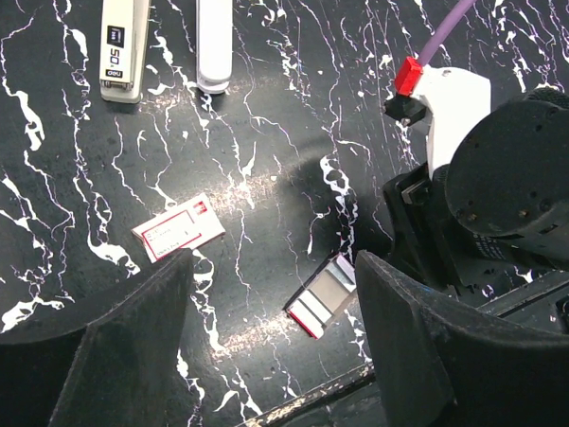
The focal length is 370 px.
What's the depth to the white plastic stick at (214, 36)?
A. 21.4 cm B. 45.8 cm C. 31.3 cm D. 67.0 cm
C
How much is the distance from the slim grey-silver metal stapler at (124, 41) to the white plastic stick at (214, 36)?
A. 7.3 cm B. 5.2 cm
A
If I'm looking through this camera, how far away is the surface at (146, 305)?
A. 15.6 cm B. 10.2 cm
B
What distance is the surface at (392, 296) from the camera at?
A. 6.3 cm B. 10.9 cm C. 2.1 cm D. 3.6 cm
B
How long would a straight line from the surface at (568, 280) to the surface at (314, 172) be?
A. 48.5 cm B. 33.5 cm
B
